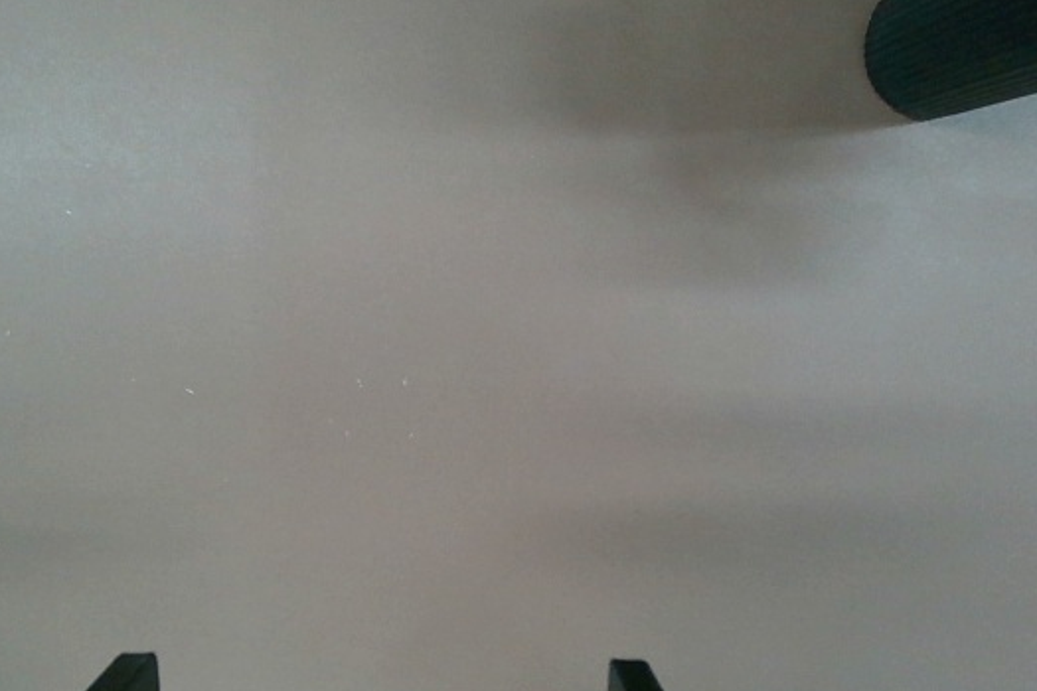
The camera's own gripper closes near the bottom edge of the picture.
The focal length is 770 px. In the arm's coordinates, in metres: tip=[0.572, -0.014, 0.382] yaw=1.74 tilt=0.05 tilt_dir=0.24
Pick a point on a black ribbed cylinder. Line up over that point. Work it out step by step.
Black ribbed cylinder: pixel (970, 32)
Going straight down, the gripper lands at: (419, 394)
Offset right in the image ≈ 0.293 m
Offset up in the image ≈ 0.206 m
Image right, in the arm's axes = (cos(yaw), sin(yaw)) = (cos(1.74), sin(1.74)) = (-0.168, 0.986)
Image up, in the arm's axes = (-sin(yaw), cos(yaw)) = (-0.986, -0.168)
Move = offset right * image right + offset up * image up = 0.293 * (-0.168, 0.986) + 0.206 * (-0.986, -0.168) = (-0.252, 0.254) m
Goal = tip + move = (0.572, -0.014) + (-0.252, 0.254) = (0.320, 0.240) m
Distance to move = sqrt((-0.252)^2 + 0.254^2) = 0.358 m
Lined up to begin with (within 0.02 m)? 0.358 >= 0.02, so no
